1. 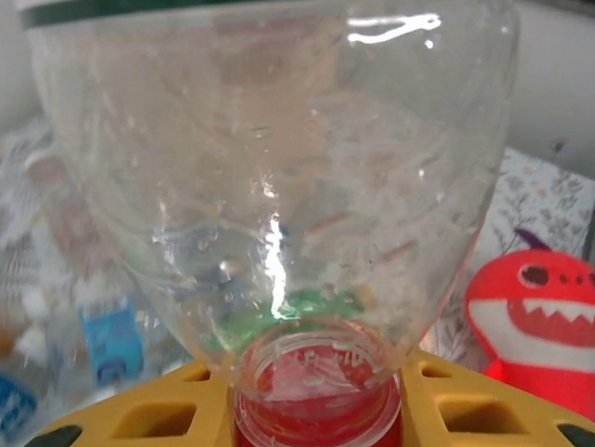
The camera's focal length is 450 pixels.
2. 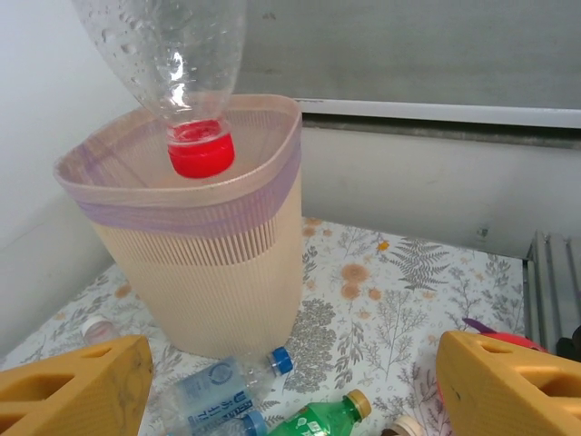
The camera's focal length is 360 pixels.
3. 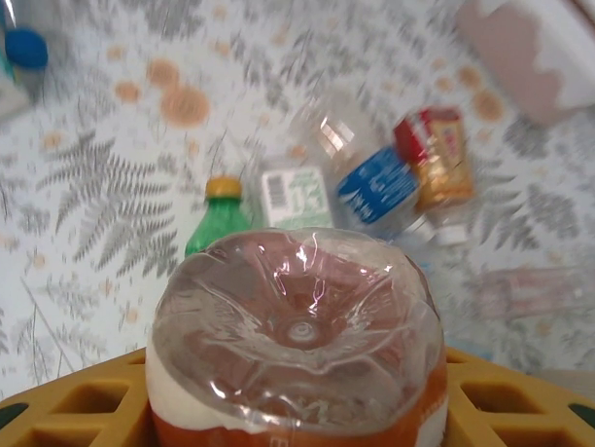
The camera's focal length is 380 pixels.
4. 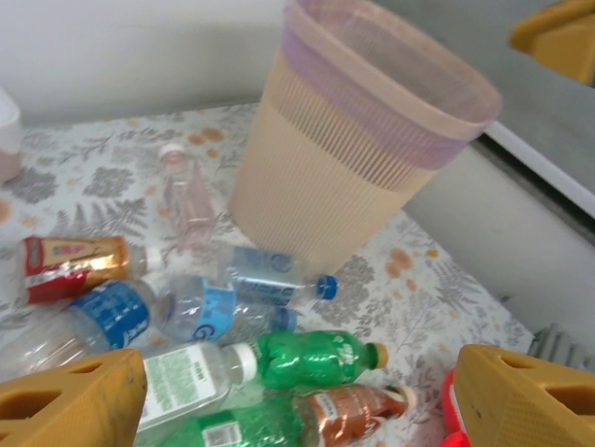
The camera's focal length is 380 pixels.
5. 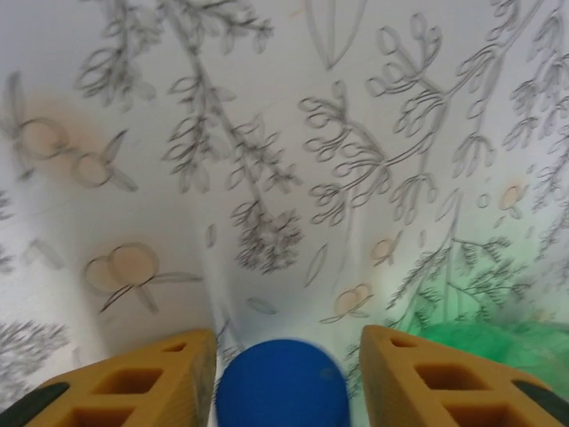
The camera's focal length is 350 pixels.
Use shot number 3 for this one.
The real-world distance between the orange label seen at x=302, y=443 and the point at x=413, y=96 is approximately 43.6 centimeters.
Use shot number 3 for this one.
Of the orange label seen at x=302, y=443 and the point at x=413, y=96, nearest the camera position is the orange label seen at x=302, y=443.
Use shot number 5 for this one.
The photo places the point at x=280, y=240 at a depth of 9.0 centimeters.
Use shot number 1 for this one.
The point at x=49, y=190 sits 45.4 centimeters from the camera.
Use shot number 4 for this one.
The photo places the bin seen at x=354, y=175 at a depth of 40.7 centimeters.
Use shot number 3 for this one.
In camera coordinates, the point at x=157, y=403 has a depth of 6.2 centimeters.
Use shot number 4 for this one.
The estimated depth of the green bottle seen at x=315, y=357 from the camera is 40.6 centimeters.
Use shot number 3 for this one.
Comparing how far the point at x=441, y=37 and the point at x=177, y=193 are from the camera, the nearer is the point at x=177, y=193.
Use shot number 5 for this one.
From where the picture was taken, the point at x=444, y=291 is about 13.3 centimeters away.
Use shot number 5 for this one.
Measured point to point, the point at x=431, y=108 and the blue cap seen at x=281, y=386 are 7.6 centimeters apart.
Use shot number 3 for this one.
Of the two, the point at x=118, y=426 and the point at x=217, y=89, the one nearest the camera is the point at x=118, y=426.
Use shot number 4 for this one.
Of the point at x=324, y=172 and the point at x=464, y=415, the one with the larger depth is the point at x=324, y=172.
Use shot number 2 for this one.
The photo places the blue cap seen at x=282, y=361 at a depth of 44.9 centimeters.
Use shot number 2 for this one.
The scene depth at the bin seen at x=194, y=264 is 36.7 centimeters.
